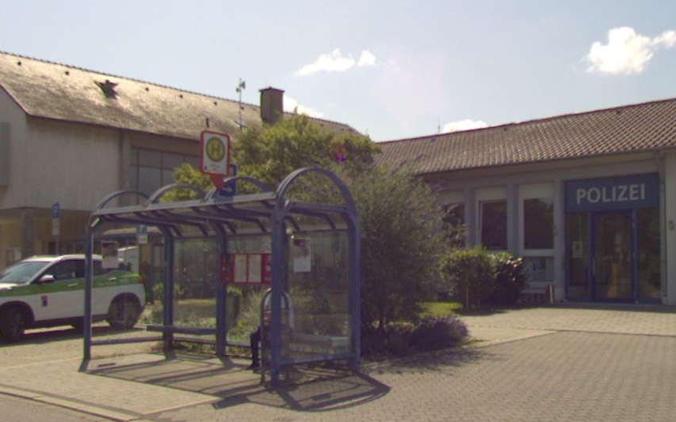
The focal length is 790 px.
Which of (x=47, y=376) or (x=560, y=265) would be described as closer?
(x=47, y=376)

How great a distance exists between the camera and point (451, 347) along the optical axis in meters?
12.6

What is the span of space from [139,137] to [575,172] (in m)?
20.9

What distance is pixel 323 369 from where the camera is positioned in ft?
35.0

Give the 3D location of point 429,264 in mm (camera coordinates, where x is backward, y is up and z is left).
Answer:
(-13041, -870, -1533)

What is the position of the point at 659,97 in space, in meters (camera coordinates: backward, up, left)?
(-25.74, 3.58, -10.48)

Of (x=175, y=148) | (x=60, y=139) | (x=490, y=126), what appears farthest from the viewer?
(x=175, y=148)

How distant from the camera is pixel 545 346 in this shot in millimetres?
12422

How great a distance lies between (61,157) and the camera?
33.1 m

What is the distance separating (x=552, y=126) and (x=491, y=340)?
14.4 m

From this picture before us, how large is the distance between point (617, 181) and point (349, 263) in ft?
39.1

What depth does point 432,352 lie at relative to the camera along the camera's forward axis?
1211cm

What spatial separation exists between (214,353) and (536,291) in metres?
13.5

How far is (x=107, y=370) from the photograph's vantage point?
10986 mm

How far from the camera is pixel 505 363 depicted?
10854 mm

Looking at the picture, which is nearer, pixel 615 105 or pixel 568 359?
pixel 568 359

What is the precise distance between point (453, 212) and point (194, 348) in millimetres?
4855

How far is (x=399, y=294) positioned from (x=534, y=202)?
16.5m

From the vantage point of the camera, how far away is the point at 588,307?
19.4 m

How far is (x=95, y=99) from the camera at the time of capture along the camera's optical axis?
3700cm

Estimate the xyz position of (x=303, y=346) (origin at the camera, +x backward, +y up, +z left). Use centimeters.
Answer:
(-1144, -192, 50)

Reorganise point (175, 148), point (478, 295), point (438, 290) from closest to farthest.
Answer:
1. point (438, 290)
2. point (478, 295)
3. point (175, 148)
